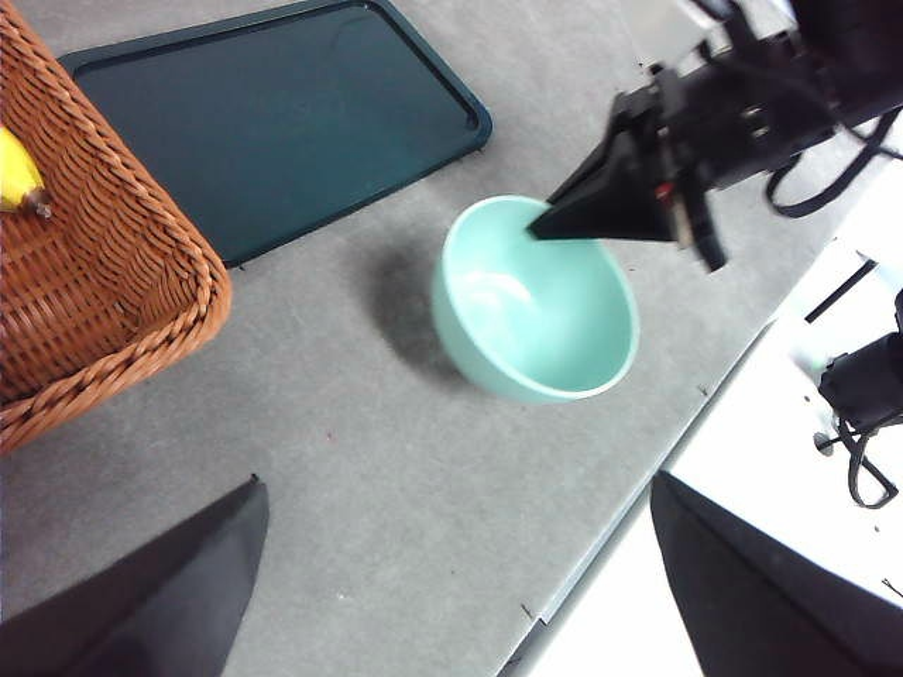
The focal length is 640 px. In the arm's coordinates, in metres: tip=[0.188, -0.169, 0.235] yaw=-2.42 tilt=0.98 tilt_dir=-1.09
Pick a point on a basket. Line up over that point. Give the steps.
Basket: pixel (114, 288)
Spot straight below the gripper: (306, 648)
Gap right in the image ≈ -0.120 m
Gap up in the image ≈ 0.155 m
Image right, in the arm's axes = (cos(yaw), sin(yaw)) = (cos(-2.42), sin(-2.42)) = (-0.751, -0.661)
Image up, in the arm's axes = (-sin(yaw), cos(yaw)) = (0.661, -0.751)
Move = gap right * image right + gap up * image up = -0.120 * (-0.751, -0.661) + 0.155 * (0.661, -0.751) = (0.193, -0.037) m
New position = tip + move = (0.188, -0.169) + (0.193, -0.037) = (0.381, -0.206) m
Distance to move = sqrt(0.193^2 + (-0.037)^2) = 0.197 m
Lined up before the move (within 0.02 m)? 0.197 >= 0.02, so no
